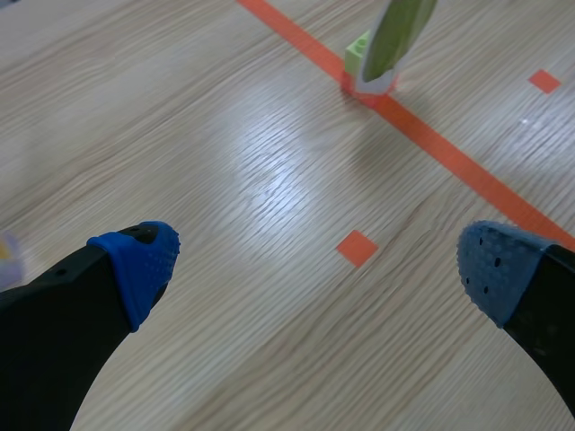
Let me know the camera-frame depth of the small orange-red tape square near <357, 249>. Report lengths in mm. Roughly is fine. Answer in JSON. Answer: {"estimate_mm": 229}
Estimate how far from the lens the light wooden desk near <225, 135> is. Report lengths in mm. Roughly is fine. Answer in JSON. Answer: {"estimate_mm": 267}
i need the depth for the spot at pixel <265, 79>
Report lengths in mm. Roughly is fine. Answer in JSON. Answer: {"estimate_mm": 286}
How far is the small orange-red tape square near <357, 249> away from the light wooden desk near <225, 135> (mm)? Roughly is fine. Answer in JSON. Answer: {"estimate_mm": 130}
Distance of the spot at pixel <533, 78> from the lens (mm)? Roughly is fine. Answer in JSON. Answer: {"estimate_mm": 276}
